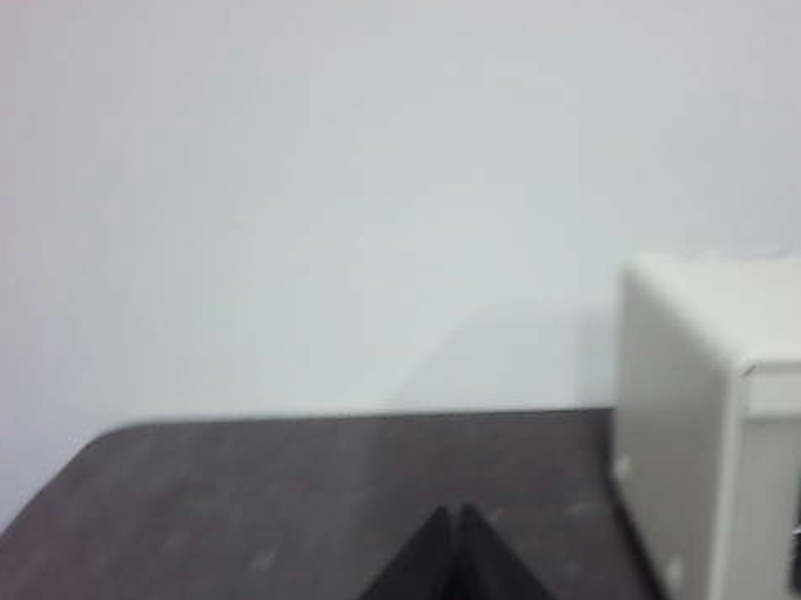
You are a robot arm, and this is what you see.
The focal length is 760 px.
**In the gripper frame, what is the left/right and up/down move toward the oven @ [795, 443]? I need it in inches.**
right by 6.1 inches and down by 3.8 inches

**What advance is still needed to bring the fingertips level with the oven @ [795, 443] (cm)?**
around 21.0 centimetres

